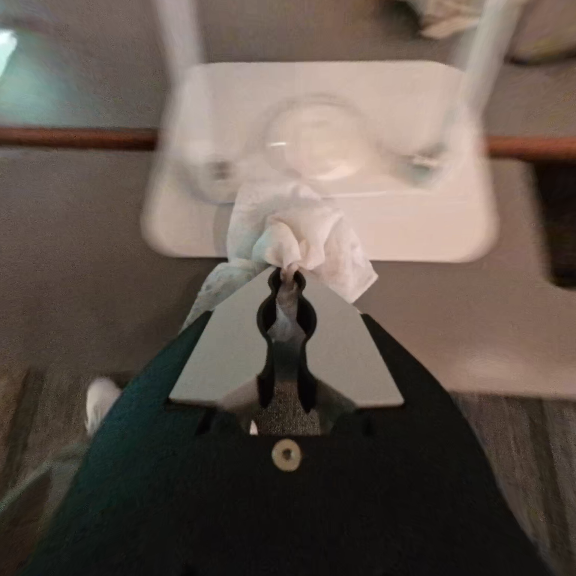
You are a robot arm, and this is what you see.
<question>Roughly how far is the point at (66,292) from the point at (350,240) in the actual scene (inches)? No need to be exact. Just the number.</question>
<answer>8</answer>
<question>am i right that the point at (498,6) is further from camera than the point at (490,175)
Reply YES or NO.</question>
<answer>NO</answer>
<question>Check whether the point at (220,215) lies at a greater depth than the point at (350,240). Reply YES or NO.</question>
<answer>YES</answer>
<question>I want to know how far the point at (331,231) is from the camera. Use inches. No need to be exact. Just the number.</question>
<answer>5</answer>
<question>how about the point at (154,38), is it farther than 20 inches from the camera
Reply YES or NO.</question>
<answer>NO</answer>
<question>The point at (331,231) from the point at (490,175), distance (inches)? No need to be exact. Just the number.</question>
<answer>5</answer>
